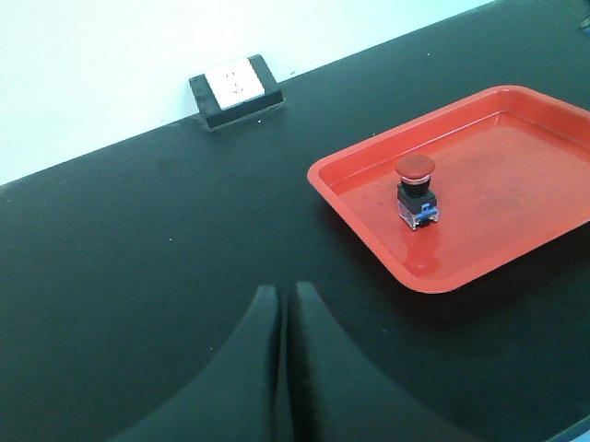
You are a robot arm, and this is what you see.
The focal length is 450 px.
Does the gap between the lens and point <45, 232> exceed 200 centimeters? -> no
Does the gap between the lens and point <544, 417> exceed 70 centimeters? -> no
Does the gap between the lens and point <103, 150> exceed 200 centimeters? -> no
